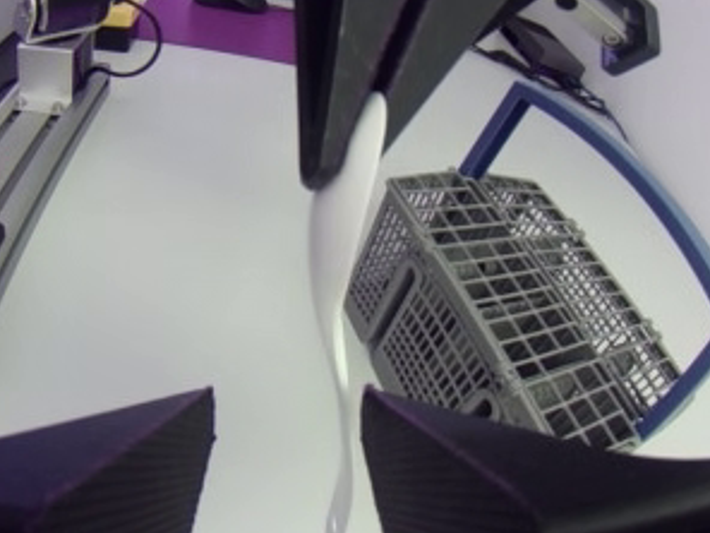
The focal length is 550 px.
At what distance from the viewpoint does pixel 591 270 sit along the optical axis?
36.7cm

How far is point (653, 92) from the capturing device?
903 millimetres

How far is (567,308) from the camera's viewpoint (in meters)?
0.324

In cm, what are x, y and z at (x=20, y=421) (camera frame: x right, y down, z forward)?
(-20.2, 9.7, 27.9)

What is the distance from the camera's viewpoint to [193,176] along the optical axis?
488 mm

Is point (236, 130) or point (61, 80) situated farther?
point (236, 130)

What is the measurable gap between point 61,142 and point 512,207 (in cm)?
37.8

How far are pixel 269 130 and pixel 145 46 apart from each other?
24.3cm

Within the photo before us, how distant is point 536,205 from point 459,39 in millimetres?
325

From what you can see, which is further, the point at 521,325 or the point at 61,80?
the point at 61,80

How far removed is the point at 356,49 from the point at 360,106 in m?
0.010

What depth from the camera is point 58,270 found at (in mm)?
366

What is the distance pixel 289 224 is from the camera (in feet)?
1.582

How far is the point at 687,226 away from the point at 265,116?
47.5 cm

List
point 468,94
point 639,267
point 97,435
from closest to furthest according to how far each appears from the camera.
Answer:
point 97,435, point 639,267, point 468,94

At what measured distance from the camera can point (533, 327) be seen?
30.7 cm

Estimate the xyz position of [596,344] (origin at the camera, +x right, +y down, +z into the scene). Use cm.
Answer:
(14.9, 4.8, 31.1)

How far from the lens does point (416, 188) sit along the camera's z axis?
14.55 inches

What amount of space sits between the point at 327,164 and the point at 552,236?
0.317 meters

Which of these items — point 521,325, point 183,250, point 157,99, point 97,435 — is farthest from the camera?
point 157,99

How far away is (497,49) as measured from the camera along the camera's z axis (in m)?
1.106

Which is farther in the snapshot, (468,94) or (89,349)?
(468,94)

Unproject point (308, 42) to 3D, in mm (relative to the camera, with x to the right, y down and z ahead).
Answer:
(-9, -45, 102)
